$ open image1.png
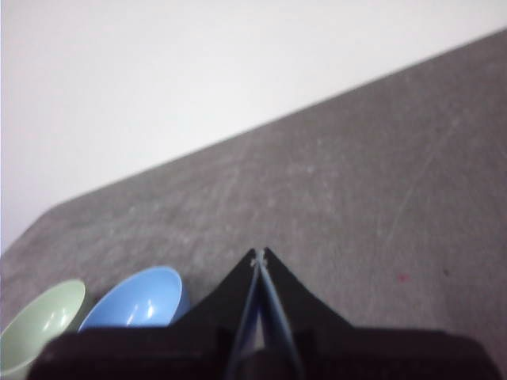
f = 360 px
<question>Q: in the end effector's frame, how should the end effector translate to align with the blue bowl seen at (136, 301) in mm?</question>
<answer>The move is 152 mm left and 217 mm down.</answer>
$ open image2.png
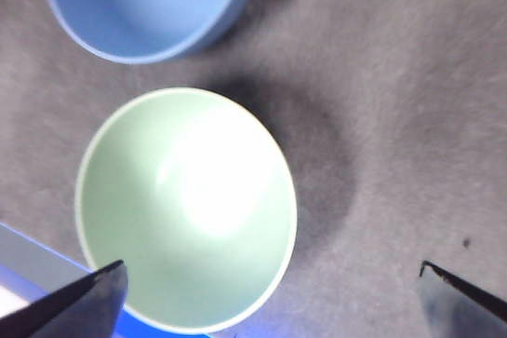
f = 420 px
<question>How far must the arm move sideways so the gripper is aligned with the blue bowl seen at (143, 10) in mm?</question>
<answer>90 mm left.</answer>
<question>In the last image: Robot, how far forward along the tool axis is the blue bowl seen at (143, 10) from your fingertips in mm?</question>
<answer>197 mm in the pointing direction.</answer>
